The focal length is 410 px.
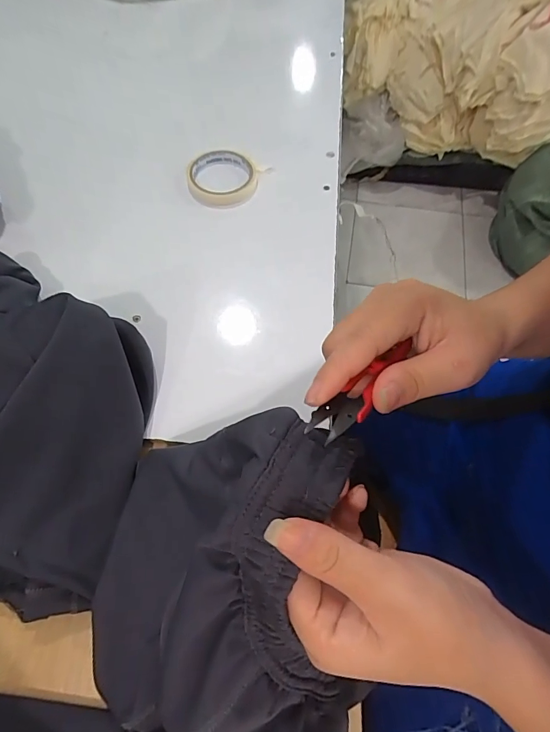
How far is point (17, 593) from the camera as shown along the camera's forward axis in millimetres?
325

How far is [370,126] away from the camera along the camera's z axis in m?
1.469

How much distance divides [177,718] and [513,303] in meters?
0.309

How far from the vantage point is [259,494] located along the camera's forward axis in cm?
18.8

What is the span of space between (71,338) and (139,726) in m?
0.278

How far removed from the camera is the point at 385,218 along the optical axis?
4.921 ft

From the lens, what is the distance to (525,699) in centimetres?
17.8

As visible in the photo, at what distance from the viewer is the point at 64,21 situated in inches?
31.59

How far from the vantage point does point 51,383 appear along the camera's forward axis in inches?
13.15

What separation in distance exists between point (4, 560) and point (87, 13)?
0.944m

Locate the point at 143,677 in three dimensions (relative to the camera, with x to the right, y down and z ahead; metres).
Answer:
(-0.083, 0.197, 0.261)

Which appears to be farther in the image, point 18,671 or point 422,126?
point 422,126

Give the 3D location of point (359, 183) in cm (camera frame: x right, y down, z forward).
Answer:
(33.1, -71.3, 161.1)

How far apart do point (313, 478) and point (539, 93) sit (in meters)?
1.501

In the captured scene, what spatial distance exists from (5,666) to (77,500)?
13.1 cm

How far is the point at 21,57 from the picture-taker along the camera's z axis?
86.9 centimetres

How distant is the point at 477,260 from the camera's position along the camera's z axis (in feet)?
4.756

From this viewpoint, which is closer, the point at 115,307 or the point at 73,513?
the point at 73,513

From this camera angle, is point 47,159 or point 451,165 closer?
point 47,159

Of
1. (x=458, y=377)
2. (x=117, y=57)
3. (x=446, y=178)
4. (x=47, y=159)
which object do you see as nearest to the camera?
(x=458, y=377)

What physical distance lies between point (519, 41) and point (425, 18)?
0.435 m

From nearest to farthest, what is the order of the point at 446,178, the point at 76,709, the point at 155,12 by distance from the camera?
the point at 76,709, the point at 155,12, the point at 446,178

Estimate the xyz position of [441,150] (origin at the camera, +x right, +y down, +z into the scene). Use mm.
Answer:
(598, -777, 1484)
